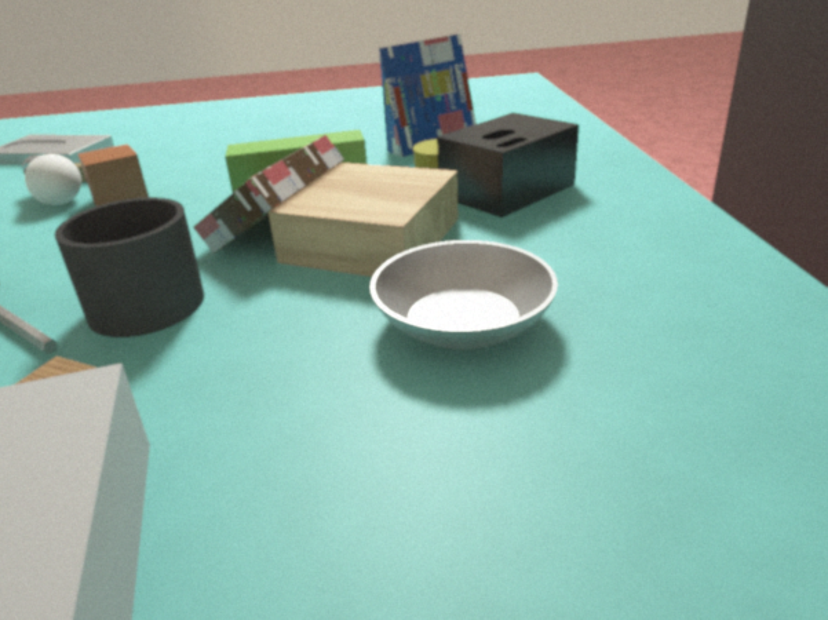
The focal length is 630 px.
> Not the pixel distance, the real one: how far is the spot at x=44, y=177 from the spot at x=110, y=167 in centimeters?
6.1
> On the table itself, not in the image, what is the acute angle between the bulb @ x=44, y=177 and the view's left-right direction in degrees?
47
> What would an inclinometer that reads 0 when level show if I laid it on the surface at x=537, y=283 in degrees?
56
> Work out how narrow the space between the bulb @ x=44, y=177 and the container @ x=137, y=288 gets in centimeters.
19.2
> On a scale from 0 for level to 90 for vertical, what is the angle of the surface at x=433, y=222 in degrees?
90
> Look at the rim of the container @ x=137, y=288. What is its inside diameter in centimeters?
6.4
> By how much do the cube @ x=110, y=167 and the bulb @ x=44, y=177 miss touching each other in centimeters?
0.5
